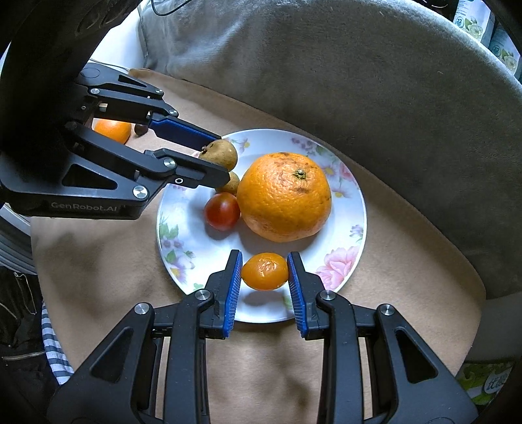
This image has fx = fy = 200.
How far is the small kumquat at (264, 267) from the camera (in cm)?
11.8
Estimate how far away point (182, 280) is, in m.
0.134
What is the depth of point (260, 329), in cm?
13.9
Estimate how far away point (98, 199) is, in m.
0.063
